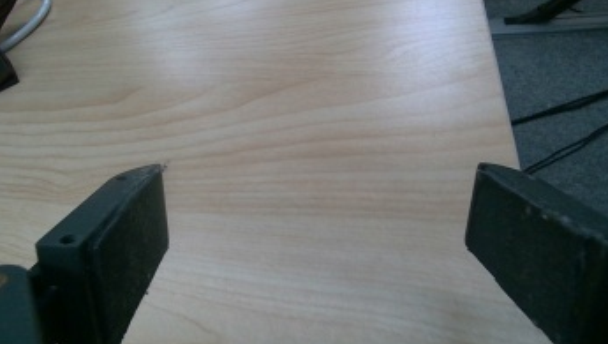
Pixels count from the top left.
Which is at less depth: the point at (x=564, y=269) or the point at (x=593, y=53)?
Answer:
point at (x=564, y=269)
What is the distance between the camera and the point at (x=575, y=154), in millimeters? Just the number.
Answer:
969
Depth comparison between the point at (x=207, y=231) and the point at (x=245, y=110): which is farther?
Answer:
point at (x=245, y=110)
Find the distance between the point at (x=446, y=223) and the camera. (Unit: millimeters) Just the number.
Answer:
147
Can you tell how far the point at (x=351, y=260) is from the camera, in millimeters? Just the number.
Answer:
145
